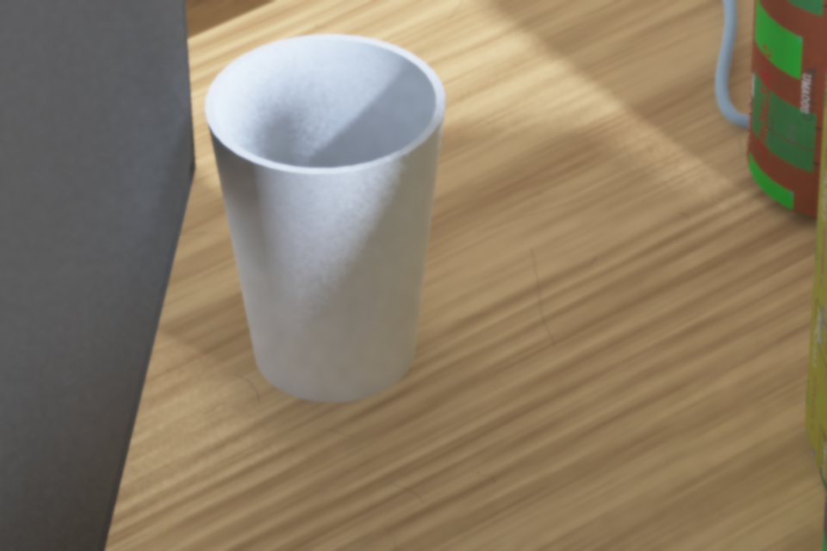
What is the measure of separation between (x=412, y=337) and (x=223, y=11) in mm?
1787

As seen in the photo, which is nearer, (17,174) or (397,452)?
(17,174)

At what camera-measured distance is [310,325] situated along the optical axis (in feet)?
4.289

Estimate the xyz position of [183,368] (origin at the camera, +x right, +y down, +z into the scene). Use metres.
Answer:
(-0.082, 0.033, 1.350)

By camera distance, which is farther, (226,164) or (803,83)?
(803,83)

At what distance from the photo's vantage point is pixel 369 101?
1.328 metres

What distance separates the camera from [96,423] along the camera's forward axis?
3.678 ft

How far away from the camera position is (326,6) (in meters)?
1.531

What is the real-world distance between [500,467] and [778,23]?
19.8 centimetres

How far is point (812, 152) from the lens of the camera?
4.550 feet

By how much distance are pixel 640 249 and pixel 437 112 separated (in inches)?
5.81

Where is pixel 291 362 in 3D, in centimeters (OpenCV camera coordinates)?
(-4.3, 3.0, 132.4)

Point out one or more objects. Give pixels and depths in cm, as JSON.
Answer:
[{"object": "cup", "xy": [329, 225], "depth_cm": 127.3}]

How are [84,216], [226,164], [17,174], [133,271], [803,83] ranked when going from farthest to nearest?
[803,83] > [226,164] > [133,271] > [84,216] > [17,174]

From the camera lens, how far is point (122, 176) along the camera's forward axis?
1147mm

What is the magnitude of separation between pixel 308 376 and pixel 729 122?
23.1cm

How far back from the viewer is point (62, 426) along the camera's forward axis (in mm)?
1064

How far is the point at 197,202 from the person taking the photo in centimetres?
142.8
